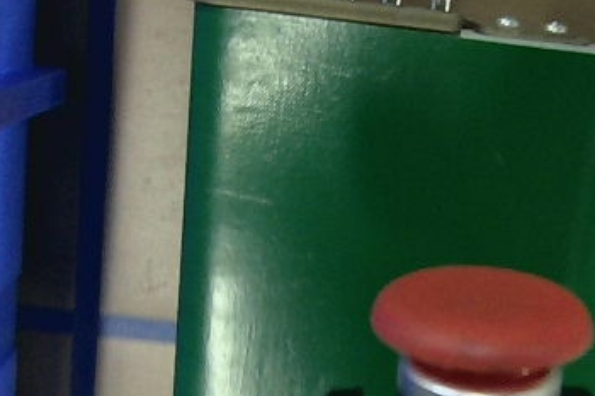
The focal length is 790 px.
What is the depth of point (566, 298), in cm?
15.6
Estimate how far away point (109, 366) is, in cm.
33.0
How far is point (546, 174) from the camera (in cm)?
24.5
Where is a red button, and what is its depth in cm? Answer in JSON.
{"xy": [495, 322], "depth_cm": 14.5}
